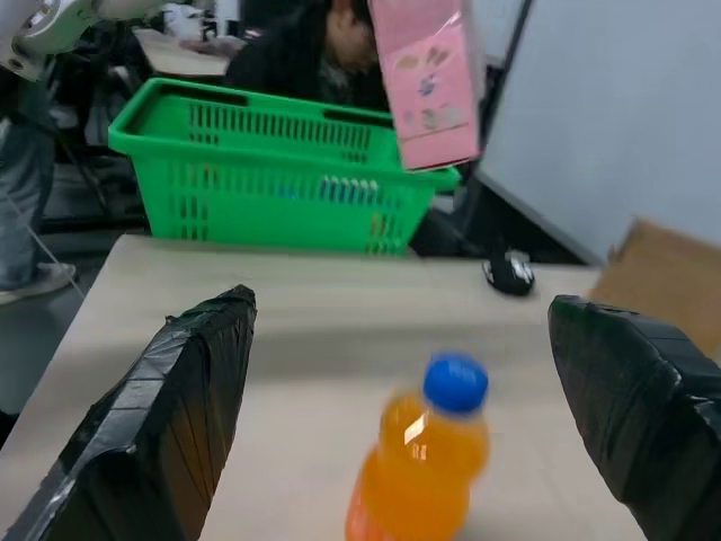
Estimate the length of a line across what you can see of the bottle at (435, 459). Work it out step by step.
Physical span ≈ 4.8 cm
Edges: (379, 438), (478, 475)
Apparent span = √((478 − 379)² + (475 − 438)²) = 106 px
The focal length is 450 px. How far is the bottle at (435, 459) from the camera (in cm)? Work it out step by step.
Depth = focal length × physical span / apparent span = 450 × 4.8 / 106 = 20.4 cm
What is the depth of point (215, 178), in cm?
50.0
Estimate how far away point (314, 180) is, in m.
0.529
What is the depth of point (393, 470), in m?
0.210
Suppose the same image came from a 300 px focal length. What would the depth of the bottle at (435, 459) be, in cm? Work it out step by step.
Depth = focal length × physical span / apparent span = 300 × 4.8 / 106 = 13.6 cm
